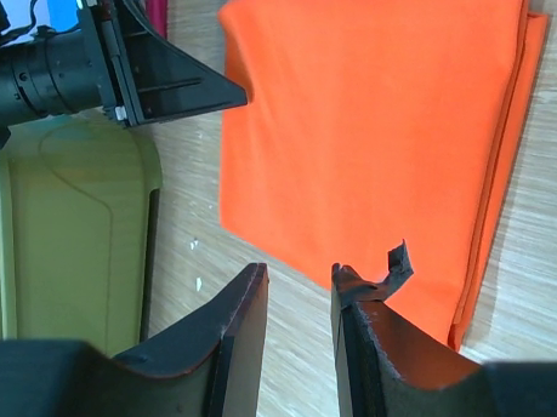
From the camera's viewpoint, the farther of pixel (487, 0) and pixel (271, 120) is pixel (271, 120).
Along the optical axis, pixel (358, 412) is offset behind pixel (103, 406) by five centimetres.
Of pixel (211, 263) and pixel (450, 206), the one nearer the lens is pixel (450, 206).
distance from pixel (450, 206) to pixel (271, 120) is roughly sixteen centimetres
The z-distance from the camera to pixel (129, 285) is fifty-eight centimetres.
